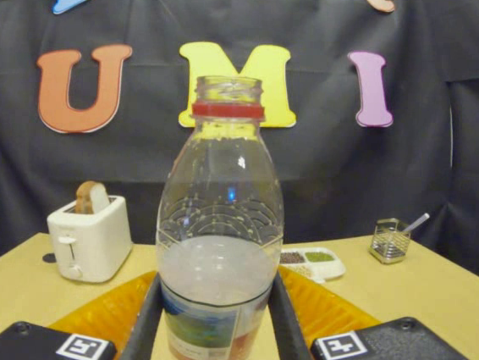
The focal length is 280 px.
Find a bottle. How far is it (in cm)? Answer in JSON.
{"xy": [222, 202], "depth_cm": 10.5}
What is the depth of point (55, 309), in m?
0.334
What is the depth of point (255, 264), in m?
0.108
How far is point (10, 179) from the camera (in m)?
0.761
